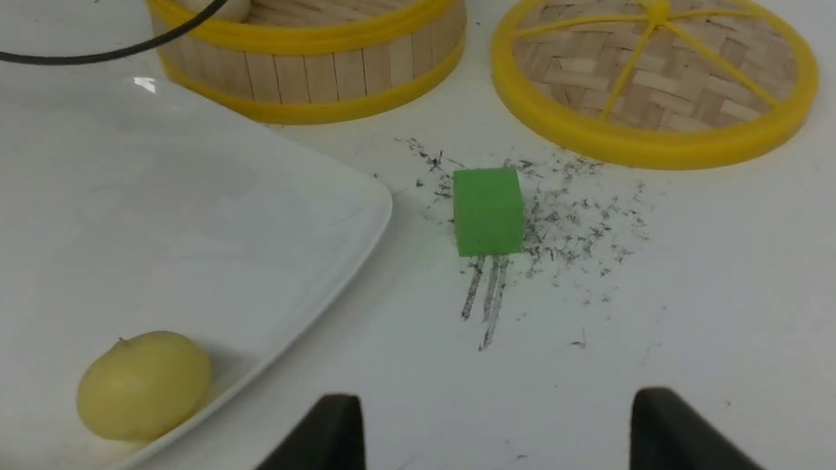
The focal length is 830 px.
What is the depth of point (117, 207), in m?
0.47
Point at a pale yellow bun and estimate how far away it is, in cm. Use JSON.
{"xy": [144, 385], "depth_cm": 33.8}
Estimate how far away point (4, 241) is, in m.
0.45
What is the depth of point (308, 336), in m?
0.41
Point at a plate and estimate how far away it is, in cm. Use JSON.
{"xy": [298, 196], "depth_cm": 47.8}
